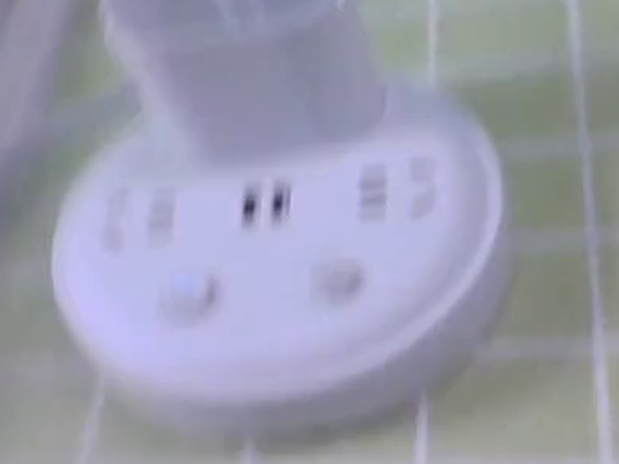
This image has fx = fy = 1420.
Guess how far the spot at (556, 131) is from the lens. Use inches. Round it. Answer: Its depth is about 17 inches.
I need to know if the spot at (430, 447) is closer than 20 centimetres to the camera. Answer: No
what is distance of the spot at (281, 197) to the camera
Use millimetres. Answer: Roughly 402 millimetres.
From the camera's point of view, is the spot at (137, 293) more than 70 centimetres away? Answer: No
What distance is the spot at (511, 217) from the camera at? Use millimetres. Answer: It's about 422 millimetres away.
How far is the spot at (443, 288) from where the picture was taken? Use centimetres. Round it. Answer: 38 centimetres.
